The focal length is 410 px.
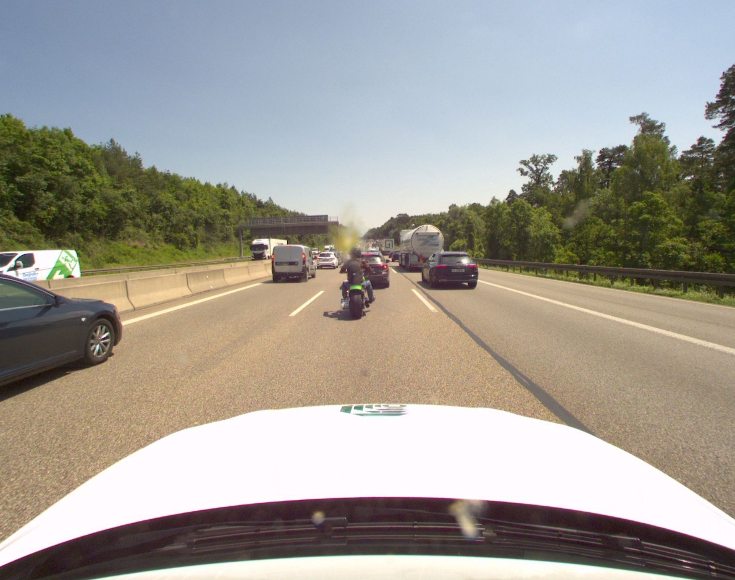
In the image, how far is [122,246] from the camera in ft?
182

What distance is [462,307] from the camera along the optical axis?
10.8 m

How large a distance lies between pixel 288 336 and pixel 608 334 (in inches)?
221

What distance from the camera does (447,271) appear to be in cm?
1567

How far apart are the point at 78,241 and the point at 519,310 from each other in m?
54.1

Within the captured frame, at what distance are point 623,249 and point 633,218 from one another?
3.19 m

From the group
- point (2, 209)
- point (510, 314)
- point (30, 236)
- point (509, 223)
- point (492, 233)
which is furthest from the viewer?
point (492, 233)

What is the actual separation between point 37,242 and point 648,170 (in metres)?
65.0

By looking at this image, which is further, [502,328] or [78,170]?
[78,170]

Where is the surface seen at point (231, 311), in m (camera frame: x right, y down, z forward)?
(-3.55, 0.52, 10.72)

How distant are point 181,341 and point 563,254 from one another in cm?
4320

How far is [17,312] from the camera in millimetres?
4510

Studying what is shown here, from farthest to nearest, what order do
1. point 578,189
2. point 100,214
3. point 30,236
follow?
point 578,189
point 100,214
point 30,236

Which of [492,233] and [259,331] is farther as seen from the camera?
[492,233]

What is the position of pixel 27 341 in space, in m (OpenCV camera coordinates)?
(-3.77, 0.55, 4.60)

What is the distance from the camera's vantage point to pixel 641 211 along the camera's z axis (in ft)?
112

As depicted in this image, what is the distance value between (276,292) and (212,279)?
10.4 ft

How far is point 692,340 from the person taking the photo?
261 inches

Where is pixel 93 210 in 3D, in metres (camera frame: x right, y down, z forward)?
(-33.22, -9.53, 48.73)

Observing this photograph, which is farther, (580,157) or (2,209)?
(580,157)

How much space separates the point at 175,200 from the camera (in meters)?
76.9

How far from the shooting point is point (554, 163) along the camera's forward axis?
73.1m

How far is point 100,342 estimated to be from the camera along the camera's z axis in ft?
19.3
